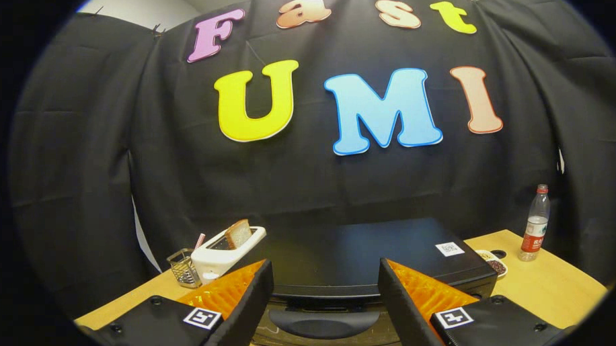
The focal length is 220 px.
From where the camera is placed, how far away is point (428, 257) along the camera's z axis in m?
0.221

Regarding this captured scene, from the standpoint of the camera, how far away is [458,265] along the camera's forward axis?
186 mm

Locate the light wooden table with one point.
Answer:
(553, 291)

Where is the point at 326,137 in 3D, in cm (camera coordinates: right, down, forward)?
(5.5, -12.6, 66.7)

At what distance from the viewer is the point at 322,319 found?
5.90 inches

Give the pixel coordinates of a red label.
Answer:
(536,234)

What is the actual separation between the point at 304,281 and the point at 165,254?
891 millimetres

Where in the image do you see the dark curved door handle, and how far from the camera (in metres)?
(325, 322), 0.146 metres

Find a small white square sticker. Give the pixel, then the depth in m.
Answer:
(449,248), 0.227 m

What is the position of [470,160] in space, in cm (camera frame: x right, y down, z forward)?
(53.2, -5.1, 58.5)

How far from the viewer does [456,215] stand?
59.4cm

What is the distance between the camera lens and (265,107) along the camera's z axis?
704 millimetres

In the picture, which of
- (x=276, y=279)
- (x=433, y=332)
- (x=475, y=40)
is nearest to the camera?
(x=433, y=332)

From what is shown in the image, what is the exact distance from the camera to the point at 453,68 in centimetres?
59.1

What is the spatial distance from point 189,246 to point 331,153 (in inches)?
26.92

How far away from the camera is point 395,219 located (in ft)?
2.070

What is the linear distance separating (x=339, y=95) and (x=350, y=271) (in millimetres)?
602

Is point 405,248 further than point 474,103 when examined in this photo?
No

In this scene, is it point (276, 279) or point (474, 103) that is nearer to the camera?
point (276, 279)

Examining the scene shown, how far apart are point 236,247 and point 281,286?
228 millimetres

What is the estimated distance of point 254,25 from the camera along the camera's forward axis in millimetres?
734
